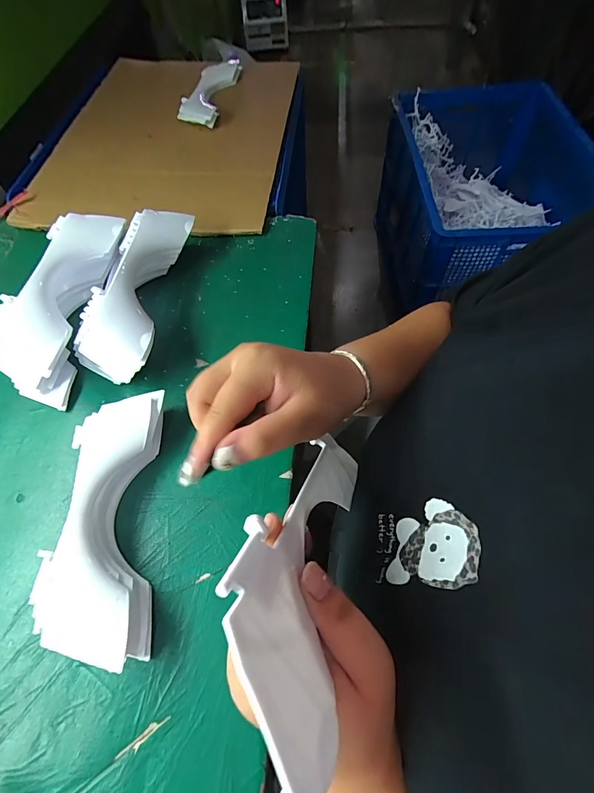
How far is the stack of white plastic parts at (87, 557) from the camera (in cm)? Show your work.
Edge pixels: (124, 398), (112, 673)
Physical size: about 28.5 cm
Size in the image = sqrt((124 - 112)^2 + (673 - 398)^2) = 275 px
Focal length: about 370 px
Depth = focal length * physical size / size in the image = 370 * 28.5 / 275 = 38.3 cm
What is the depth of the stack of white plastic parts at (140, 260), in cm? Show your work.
Edge pixels: (158, 210), (101, 377)
Physical size: about 24.0 cm
Size in the image = sqrt((158 - 101)^2 + (377 - 210)^2) = 176 px
Depth = focal length * physical size / size in the image = 370 * 24.0 / 176 = 50.5 cm
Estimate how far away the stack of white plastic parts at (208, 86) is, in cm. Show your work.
Edge pixels: (230, 59), (195, 124)
Physical size: about 15.4 cm
Size in the image = sqrt((230 - 195)^2 + (124 - 59)^2) = 74 px
Depth = focal length * physical size / size in the image = 370 * 15.4 / 74 = 77.0 cm
